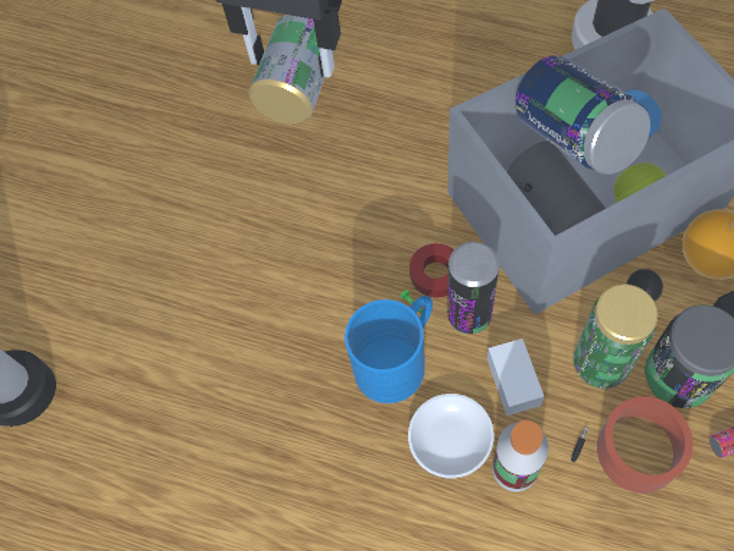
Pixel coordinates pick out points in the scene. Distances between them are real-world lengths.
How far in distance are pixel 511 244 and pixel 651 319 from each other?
7.53 inches

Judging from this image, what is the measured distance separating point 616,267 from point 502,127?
8.66 inches

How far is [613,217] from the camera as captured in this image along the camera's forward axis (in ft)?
2.65

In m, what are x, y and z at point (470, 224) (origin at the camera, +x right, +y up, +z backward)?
(0.130, 0.064, -0.999)

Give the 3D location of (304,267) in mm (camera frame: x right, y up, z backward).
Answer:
(-74, 10, -991)

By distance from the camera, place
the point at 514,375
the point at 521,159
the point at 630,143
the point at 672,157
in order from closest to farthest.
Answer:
the point at 630,143 < the point at 514,375 < the point at 521,159 < the point at 672,157

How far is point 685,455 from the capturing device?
2.631 feet

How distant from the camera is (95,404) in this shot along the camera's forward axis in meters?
0.93

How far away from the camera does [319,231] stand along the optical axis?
1013mm

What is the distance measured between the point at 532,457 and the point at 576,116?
346mm

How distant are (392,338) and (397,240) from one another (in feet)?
0.44

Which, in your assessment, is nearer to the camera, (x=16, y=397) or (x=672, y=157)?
(x=16, y=397)

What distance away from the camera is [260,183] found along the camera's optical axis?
105.1 cm

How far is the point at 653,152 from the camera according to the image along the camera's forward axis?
1026mm

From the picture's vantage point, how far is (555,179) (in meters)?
0.93

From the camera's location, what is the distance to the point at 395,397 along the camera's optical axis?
2.913ft
